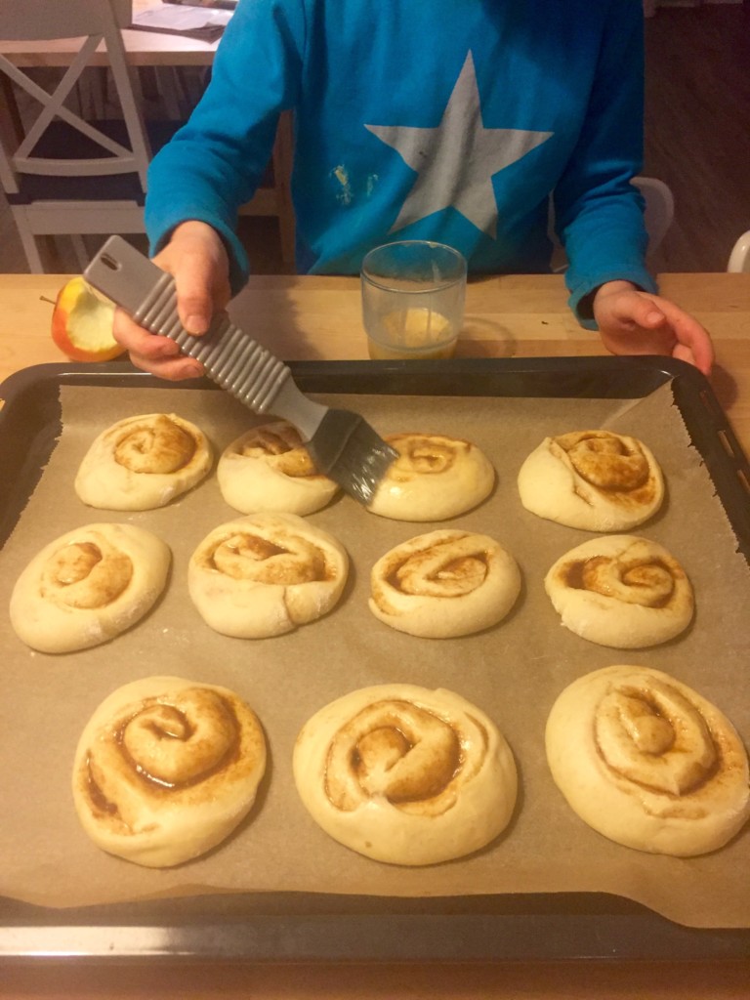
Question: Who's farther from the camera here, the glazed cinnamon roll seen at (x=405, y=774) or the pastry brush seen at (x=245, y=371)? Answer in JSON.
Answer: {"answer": "pastry brush"}

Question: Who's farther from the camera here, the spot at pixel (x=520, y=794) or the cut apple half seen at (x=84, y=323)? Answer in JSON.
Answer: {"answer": "cut apple half seen at (x=84, y=323)"}

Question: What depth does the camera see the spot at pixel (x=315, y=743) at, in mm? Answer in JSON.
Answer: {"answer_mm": 484}

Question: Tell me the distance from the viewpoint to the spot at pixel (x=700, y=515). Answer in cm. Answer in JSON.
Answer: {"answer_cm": 57.0}

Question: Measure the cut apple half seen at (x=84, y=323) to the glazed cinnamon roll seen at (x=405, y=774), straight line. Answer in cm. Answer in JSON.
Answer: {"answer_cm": 34.7}

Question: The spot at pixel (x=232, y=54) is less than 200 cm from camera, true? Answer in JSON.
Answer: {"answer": true}

